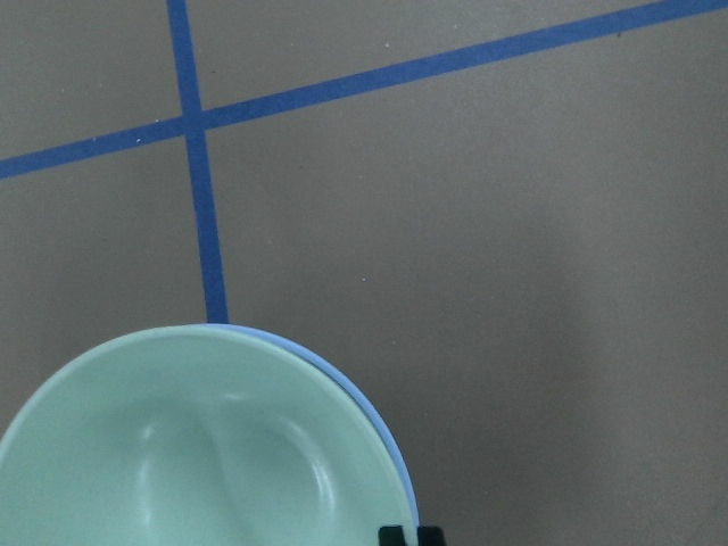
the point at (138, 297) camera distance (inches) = 9.6
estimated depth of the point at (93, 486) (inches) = 7.3
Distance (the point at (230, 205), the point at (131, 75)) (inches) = 3.4
